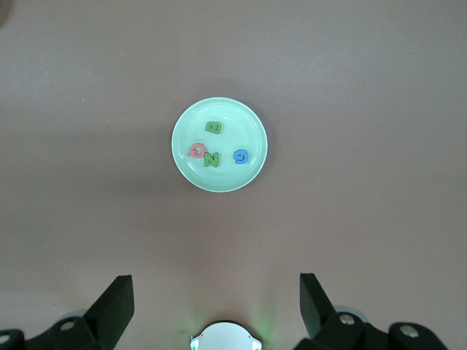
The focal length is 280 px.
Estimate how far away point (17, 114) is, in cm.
60.6
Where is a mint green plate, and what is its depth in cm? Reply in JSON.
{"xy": [220, 140], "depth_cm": 60.2}
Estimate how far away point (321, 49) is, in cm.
54.7
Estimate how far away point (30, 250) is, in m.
0.701
